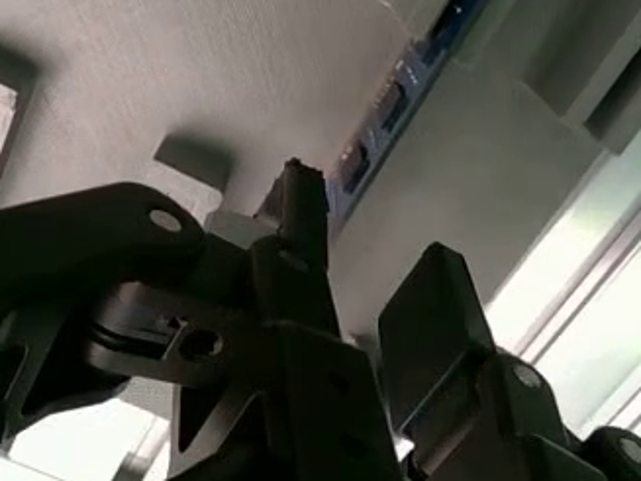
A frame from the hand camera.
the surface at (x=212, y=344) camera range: 10.8 centimeters.
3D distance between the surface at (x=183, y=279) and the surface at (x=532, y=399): 5.5 centimeters.
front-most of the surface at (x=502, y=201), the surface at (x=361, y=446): The surface at (x=361, y=446).
